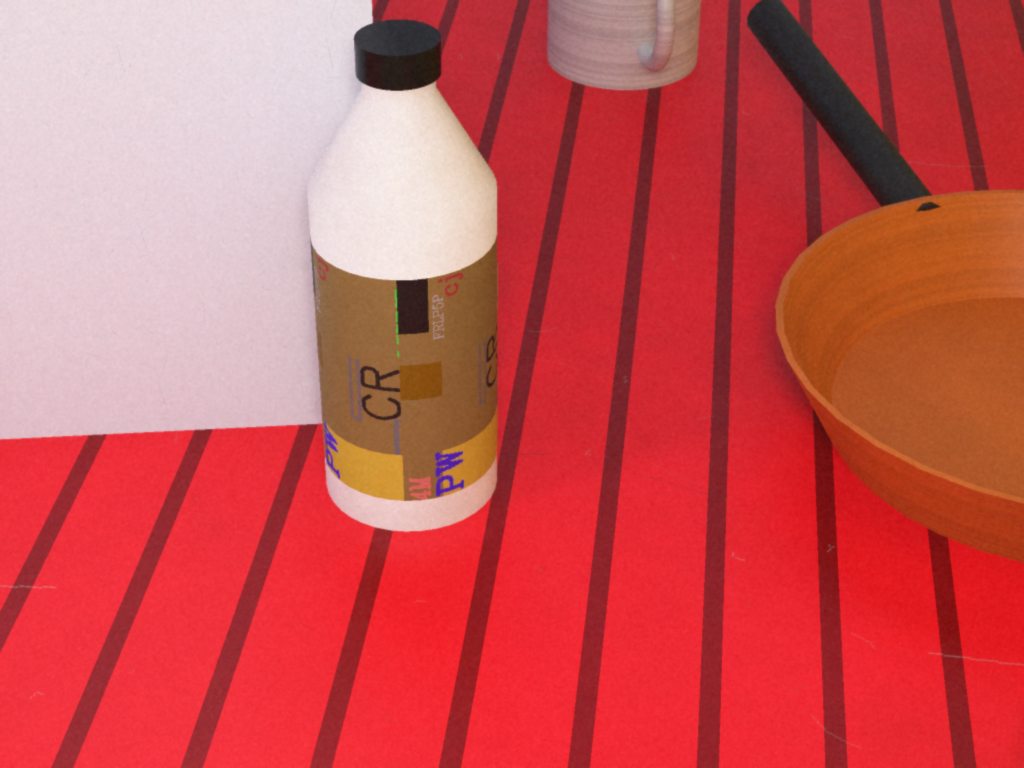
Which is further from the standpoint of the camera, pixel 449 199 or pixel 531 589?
pixel 531 589

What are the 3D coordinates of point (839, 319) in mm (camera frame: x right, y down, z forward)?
(143, -28, 820)

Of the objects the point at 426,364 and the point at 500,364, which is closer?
the point at 426,364

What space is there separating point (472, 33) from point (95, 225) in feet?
1.42

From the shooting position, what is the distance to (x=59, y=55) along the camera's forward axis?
68.0 cm

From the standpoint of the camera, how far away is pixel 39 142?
699 mm

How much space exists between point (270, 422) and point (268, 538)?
2.90 inches

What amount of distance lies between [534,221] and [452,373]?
0.25 meters

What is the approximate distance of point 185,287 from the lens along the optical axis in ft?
2.43

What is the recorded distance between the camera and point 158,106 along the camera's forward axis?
2.280ft

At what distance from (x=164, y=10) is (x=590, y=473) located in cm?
24.5

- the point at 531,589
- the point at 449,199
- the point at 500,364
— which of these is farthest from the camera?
the point at 500,364

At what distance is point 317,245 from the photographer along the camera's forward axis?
2.208ft

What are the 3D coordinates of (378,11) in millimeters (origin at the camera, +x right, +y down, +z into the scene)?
(-80, -224, 1131)

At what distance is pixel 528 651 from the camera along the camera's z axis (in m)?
0.67

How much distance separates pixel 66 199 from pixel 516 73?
1.317 ft

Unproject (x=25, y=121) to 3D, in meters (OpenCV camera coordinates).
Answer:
(-0.180, -0.097, 0.694)

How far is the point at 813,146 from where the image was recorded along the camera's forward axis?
0.99 m

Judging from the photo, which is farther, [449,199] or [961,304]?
[961,304]

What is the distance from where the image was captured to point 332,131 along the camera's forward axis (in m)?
0.71

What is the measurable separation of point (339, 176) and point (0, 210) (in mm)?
146

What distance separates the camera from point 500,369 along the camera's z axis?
81.7 cm

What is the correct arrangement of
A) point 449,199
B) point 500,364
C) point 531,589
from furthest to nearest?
point 500,364 > point 531,589 > point 449,199
